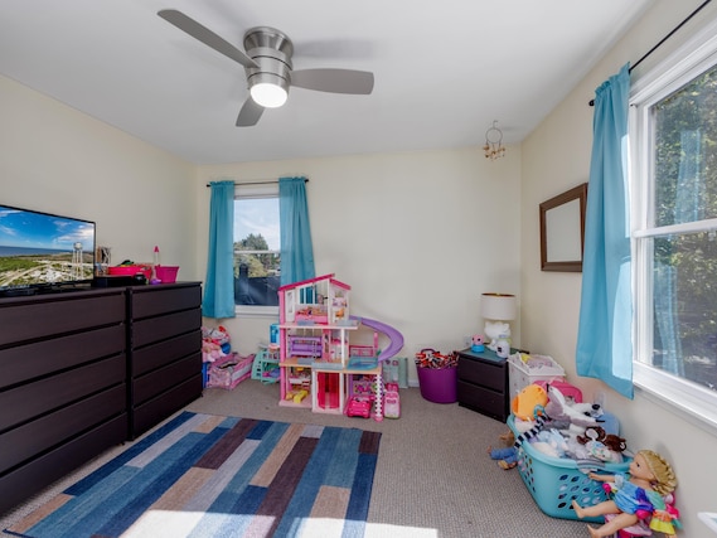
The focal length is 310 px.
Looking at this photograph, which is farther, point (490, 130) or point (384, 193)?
point (384, 193)

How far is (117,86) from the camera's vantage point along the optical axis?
6.61ft

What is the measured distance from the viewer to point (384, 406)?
8.69 ft

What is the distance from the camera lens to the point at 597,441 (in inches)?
64.4

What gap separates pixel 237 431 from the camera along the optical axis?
2.33 meters

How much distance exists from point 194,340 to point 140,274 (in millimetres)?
764

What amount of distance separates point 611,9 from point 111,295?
3.20 meters

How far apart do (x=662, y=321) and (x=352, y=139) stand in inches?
100

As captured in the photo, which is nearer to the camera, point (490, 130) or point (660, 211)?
point (660, 211)

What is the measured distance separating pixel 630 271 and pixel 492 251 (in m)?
1.65

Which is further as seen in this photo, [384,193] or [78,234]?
[384,193]

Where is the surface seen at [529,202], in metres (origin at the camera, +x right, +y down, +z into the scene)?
(1.57, -0.62, 2.98)

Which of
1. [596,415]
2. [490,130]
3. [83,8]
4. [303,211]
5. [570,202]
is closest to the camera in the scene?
[83,8]

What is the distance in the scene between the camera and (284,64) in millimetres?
1656

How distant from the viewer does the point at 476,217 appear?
3261 mm

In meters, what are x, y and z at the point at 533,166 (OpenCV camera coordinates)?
(1.56, -0.92, 2.90)

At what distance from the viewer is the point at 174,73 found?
1.91 m

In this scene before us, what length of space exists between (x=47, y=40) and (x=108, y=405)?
7.07 ft

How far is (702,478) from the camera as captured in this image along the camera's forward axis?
1276 mm

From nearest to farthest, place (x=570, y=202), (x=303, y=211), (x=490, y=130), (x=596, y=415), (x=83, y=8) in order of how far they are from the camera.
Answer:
(x=83, y=8)
(x=596, y=415)
(x=570, y=202)
(x=490, y=130)
(x=303, y=211)

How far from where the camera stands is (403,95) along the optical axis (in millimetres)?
2221

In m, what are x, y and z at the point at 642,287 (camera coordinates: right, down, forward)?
(1.44, 0.10, 1.68)

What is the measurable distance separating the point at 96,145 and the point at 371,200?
8.15 feet
